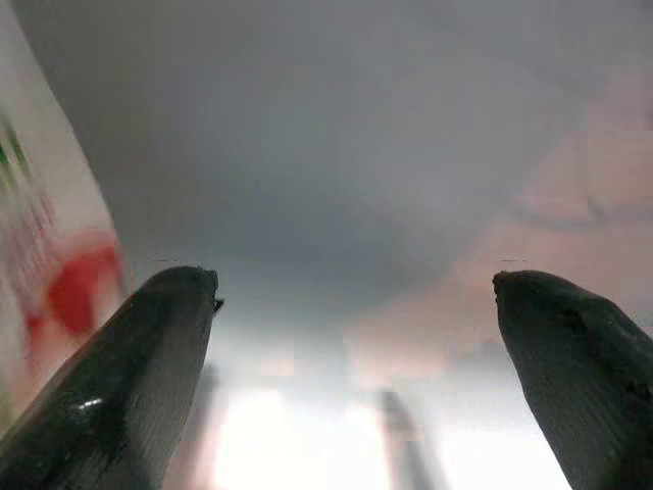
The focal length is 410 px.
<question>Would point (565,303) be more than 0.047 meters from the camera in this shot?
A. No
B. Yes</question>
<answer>B</answer>
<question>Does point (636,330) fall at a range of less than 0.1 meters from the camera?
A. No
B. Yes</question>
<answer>B</answer>
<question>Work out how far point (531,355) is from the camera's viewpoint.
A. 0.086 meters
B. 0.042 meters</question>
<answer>A</answer>
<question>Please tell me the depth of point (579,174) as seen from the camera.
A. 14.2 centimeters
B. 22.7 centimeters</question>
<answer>B</answer>
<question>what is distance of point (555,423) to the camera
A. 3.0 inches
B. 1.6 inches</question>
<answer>A</answer>
